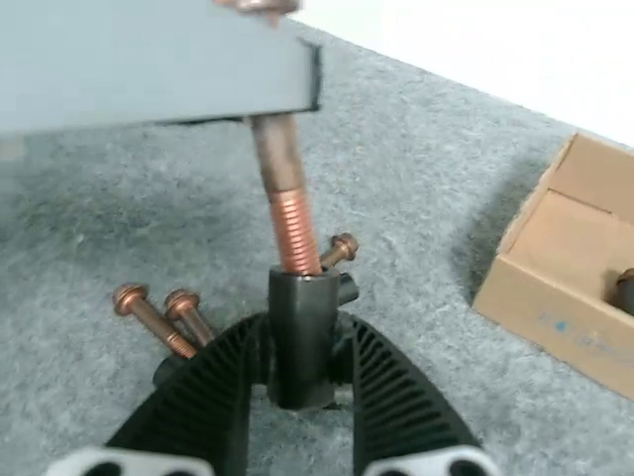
Question: Estimate the camera's range to the sleeve at pixel (298, 298). Tell me briefly.
Answer: Maybe 11.3 cm.

Question: How far is the point at (367, 214) from me, looking through this camera? Tell me briefly.
Answer: Around 32.4 cm.

Question: Looking at this photo, what's the depth of the point at (217, 27)? Tell me briefly.
Answer: About 8.1 cm from the camera.

Question: Of the point at (533, 322) and the point at (261, 356), which is a longer way from the camera? Tell me briefly.
Answer: The point at (533, 322), I'd say.

Question: Taking depth into account, what's the distance between the point at (507, 448) and the sleeve at pixel (298, 298)? Tell me briefly.
Answer: Roughly 16.2 cm.

Question: Estimate how far the point at (550, 440) lies from the point at (261, 356) in the physical scene. Tell me briefly.
Answer: roughly 17.8 cm

Question: the depth at the point at (550, 440)? Tell me briefly.
Answer: Roughly 21.8 cm from the viewpoint.

Question: How far is the point at (507, 448) from me, looking through this camera? Tell me briefly.
Answer: Roughly 21.4 cm.

